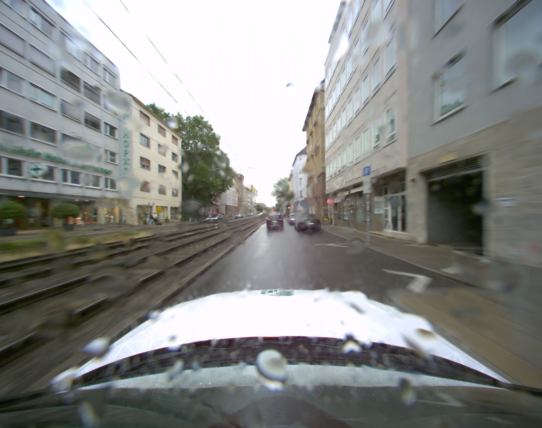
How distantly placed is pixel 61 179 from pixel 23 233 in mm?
5493

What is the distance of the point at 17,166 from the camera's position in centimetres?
2021

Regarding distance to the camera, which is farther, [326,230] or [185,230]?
[185,230]

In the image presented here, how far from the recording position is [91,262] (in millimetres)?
6452

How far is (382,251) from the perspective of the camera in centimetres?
745

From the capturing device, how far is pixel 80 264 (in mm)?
6107

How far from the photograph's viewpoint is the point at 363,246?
8.79m

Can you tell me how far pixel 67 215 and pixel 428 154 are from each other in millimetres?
26726

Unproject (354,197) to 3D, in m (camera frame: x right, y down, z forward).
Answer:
(6.49, -1.24, 16.47)

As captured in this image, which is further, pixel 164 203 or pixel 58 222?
pixel 164 203

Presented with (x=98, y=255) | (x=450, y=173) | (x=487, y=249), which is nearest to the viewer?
(x=487, y=249)

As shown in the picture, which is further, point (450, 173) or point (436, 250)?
point (450, 173)

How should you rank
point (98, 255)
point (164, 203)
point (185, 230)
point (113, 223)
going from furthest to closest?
point (164, 203) > point (113, 223) > point (185, 230) > point (98, 255)

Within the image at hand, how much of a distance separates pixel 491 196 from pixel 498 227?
33.9 inches

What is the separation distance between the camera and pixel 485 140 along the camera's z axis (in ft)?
19.3

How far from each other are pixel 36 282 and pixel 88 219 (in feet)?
75.2

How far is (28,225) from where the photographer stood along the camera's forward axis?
1989 cm

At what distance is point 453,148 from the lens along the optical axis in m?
6.95

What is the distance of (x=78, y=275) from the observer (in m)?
5.17

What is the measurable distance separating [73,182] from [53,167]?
8.69 ft

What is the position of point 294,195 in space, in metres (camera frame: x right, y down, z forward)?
(6.40, -5.56, 65.89)

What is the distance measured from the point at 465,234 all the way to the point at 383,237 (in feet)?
10.8

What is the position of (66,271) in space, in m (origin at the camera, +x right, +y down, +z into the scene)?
(-5.64, 1.58, 5.50)
